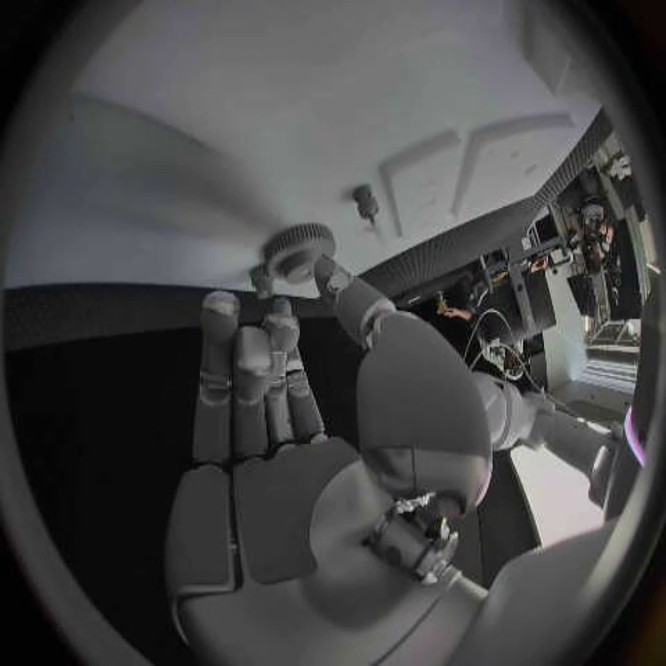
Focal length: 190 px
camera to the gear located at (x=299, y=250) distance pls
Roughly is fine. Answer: 13 centimetres
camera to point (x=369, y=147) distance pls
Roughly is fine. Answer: 8 centimetres
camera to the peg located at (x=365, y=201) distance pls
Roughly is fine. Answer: 11 centimetres
